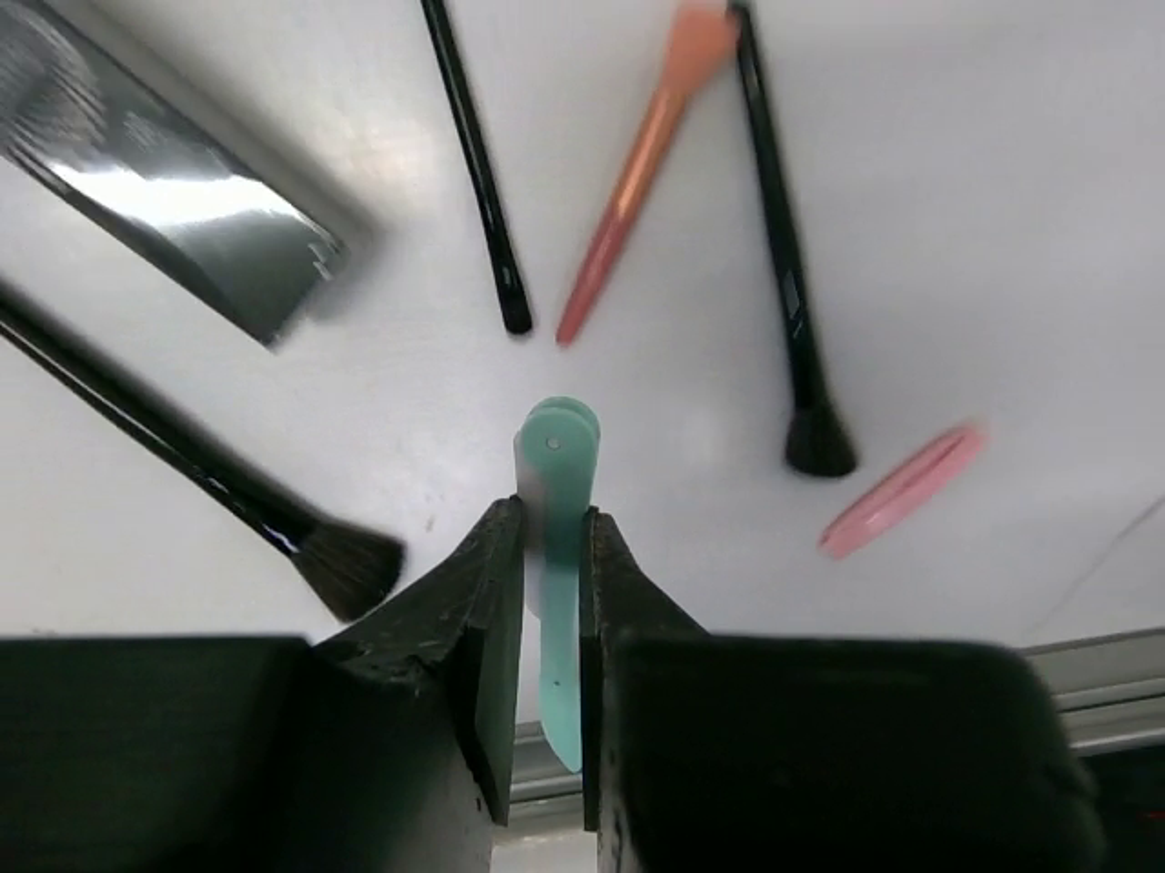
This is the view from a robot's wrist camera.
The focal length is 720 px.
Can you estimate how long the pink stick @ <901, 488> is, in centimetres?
About 8.1 centimetres

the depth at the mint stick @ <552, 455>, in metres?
About 0.139 metres

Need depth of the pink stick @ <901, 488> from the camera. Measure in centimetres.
About 29.5 centimetres

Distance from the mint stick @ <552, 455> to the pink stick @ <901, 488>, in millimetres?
About 209 millimetres

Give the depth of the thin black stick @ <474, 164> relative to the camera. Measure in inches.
About 9.1 inches

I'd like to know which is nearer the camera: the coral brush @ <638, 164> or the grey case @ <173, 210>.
The grey case

